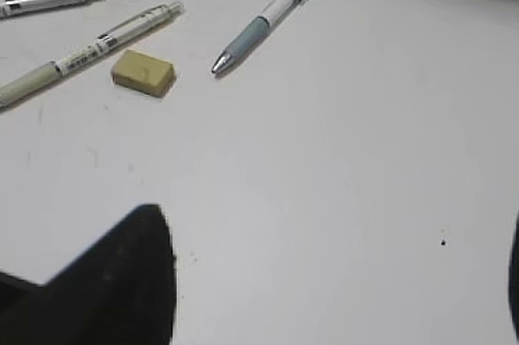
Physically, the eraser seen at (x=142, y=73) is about 36 millimeters in length.
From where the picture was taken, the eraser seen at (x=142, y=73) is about 423 millimeters away.
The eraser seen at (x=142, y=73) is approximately 21 millimeters in width.
